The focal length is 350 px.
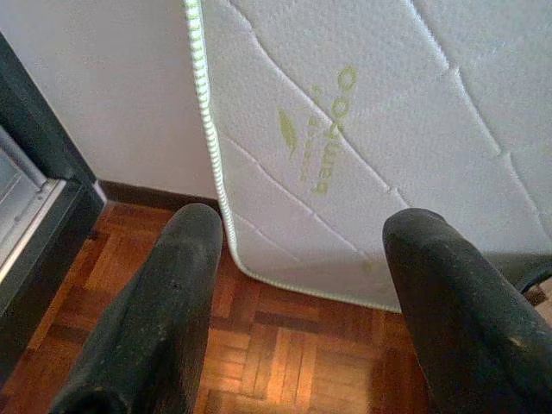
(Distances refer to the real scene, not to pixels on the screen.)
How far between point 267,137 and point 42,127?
456mm

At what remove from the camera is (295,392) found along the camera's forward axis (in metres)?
0.610

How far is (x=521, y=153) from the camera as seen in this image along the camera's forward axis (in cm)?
29.1

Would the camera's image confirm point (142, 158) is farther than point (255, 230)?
Yes

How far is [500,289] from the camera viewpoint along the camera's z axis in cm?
6.4

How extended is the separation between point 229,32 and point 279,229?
0.952 ft

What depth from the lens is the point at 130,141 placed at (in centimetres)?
61.1

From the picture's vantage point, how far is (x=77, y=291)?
2.305 ft

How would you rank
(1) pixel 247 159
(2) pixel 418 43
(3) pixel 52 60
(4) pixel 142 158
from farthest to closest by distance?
(4) pixel 142 158, (3) pixel 52 60, (1) pixel 247 159, (2) pixel 418 43

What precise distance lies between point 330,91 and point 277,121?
0.059 meters

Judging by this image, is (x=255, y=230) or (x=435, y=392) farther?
(x=255, y=230)

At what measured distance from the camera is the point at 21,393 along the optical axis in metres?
0.604

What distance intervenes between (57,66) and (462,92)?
20.42 inches

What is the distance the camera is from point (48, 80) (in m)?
0.518

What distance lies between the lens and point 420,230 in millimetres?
87

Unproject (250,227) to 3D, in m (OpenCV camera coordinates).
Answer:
(-0.041, 0.031, 0.496)

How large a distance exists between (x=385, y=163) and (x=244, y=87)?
0.149 m

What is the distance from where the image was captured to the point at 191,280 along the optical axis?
69 millimetres

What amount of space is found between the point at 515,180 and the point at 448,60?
0.154 m

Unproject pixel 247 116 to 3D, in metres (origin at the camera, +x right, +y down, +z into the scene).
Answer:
(-0.028, -0.080, 0.314)

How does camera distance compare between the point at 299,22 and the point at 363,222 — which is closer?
the point at 299,22

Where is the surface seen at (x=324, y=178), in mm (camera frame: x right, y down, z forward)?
(48, -29, 370)

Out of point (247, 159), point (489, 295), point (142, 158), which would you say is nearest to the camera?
point (489, 295)
